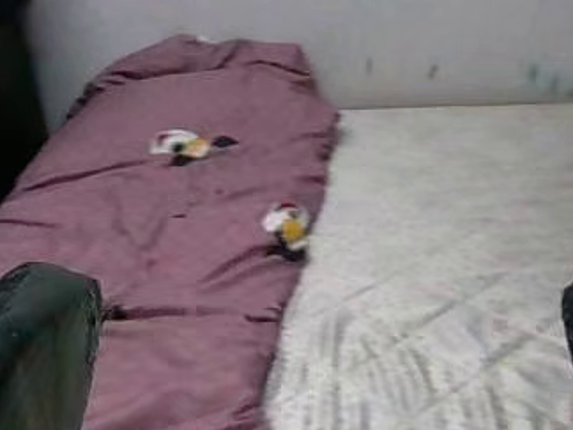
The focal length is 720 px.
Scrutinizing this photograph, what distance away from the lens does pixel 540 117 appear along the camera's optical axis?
1262 millimetres

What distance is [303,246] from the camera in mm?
890

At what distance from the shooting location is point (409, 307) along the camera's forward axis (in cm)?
78.4

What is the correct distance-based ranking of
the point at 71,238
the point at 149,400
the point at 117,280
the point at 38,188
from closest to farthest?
the point at 149,400, the point at 117,280, the point at 71,238, the point at 38,188

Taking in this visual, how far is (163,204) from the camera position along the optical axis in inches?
38.74

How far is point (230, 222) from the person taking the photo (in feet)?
3.00

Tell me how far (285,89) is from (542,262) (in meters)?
0.56

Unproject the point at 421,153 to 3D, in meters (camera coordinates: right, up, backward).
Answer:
(0.216, 0.098, -1.155)

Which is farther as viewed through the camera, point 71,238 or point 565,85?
point 565,85

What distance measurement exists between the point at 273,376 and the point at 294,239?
229mm

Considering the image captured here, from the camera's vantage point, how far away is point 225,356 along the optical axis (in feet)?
2.22

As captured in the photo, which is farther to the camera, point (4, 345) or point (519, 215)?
point (519, 215)

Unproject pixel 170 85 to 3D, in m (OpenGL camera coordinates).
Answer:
(-0.202, 0.224, -1.264)

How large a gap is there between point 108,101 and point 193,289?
0.58 meters

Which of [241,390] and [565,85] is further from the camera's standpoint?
[565,85]

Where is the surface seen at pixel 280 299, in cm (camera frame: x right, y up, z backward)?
(-0.7, -9.4, -79.1)

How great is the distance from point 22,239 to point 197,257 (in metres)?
0.26

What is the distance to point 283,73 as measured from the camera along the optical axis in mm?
1266

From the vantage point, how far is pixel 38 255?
35.75 inches

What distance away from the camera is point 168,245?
0.89 metres

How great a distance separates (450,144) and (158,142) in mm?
472

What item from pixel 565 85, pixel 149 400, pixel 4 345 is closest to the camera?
pixel 4 345

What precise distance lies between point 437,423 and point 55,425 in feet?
1.91
